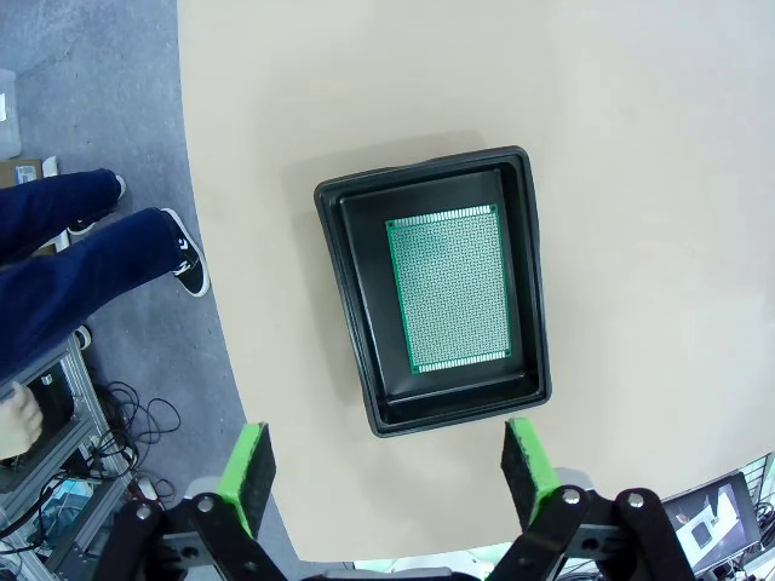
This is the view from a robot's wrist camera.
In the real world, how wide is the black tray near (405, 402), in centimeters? 13.3 cm
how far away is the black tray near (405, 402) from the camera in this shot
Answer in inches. Its depth is about 13.2 in.
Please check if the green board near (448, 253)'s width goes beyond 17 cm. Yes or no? No
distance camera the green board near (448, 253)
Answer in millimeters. Somewhere near 304 mm.
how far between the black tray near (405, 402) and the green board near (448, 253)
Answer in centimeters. Around 12.1 cm, point to point.
